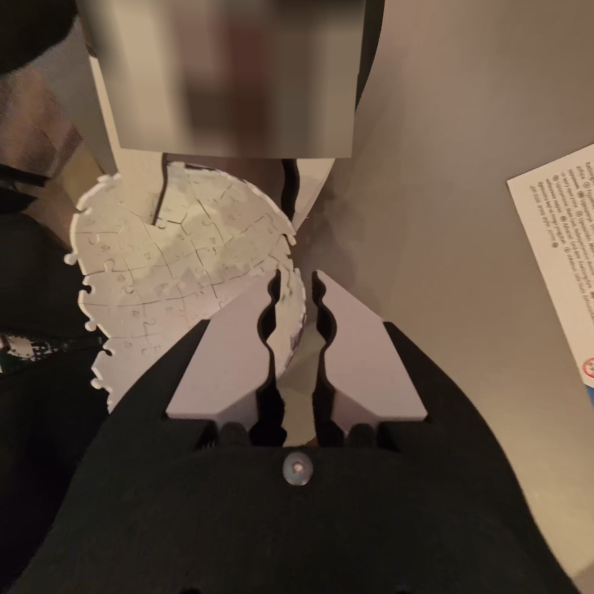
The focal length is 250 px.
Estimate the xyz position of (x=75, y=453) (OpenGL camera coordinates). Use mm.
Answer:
(-185, -130, -208)

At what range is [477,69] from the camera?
13.6 cm

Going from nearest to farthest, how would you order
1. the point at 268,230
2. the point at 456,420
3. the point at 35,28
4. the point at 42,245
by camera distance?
the point at 456,420 → the point at 268,230 → the point at 35,28 → the point at 42,245

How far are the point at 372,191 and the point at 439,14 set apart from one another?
0.316 ft

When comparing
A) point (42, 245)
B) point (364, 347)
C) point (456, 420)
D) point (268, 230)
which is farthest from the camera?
point (42, 245)

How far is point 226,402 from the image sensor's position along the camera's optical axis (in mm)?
66

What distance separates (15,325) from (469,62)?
1.152 ft

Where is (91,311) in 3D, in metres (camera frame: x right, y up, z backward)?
(-0.120, -0.008, -0.146)

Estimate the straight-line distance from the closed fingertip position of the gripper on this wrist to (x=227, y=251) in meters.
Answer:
0.053

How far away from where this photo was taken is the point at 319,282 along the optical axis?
0.398ft

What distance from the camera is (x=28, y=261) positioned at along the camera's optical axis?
0.230 meters

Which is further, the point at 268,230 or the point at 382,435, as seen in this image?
the point at 268,230

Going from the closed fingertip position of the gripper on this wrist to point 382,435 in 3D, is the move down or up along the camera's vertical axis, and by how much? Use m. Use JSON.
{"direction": "down", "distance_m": 0.049}

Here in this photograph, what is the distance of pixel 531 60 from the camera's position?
0.128 metres

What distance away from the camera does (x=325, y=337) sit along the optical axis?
109mm

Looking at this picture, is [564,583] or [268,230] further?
[268,230]

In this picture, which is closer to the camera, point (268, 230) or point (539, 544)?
point (539, 544)

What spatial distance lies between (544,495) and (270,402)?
0.185 m

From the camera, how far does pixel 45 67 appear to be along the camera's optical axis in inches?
10.25

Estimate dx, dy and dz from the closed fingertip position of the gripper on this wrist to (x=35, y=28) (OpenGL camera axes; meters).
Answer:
(-0.175, 0.165, -0.014)

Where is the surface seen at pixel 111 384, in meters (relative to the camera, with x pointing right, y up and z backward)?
(-0.103, -0.048, -0.138)

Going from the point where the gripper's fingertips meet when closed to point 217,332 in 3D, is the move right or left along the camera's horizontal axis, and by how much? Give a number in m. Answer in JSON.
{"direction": "left", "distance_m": 0.029}

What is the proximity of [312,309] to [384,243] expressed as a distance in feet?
0.224

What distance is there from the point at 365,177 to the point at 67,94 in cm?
31.9

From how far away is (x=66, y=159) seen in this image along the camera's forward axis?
130.2cm

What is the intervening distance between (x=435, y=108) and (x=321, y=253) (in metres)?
0.106

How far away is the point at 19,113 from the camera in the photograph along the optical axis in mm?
1388
